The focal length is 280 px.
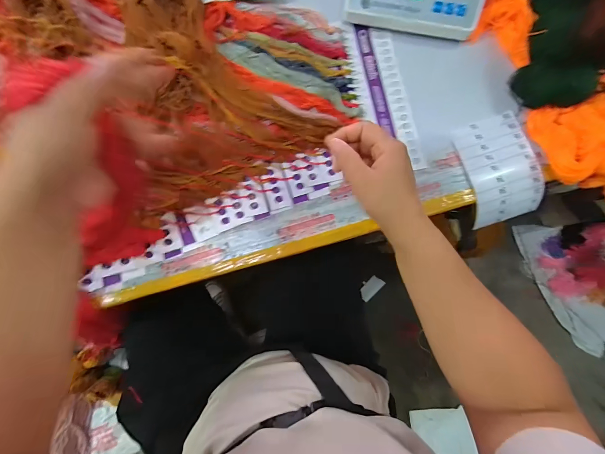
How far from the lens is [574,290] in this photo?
37.28 inches

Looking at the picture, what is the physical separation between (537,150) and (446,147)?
0.13 meters

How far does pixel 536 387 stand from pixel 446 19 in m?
0.46

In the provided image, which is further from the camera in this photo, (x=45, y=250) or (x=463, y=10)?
(x=463, y=10)

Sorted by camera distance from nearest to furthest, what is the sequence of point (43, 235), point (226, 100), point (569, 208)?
point (43, 235), point (226, 100), point (569, 208)

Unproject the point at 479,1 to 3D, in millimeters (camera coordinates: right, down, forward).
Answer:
(243, -310, 385)

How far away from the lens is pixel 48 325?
22.8cm

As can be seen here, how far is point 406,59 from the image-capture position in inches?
16.46

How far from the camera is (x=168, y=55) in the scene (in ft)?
1.13

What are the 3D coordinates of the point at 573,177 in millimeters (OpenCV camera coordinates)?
(356, -65, 368)

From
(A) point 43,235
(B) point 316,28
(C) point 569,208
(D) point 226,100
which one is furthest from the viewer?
(C) point 569,208

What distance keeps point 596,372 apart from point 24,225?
4.700ft

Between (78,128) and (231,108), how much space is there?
0.653 feet

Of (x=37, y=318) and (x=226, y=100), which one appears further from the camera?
(x=226, y=100)

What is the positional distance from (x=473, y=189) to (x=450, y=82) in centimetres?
15.7

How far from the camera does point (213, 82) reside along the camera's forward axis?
1.188 ft

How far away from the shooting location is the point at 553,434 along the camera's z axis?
213 mm

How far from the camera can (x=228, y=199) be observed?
38.1 cm

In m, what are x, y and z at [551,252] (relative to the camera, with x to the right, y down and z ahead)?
(0.874, 0.090, 0.984)

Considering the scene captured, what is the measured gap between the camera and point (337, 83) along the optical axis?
405 mm

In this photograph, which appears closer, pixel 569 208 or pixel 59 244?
pixel 59 244

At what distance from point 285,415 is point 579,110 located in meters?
0.55

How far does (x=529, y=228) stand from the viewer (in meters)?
0.93
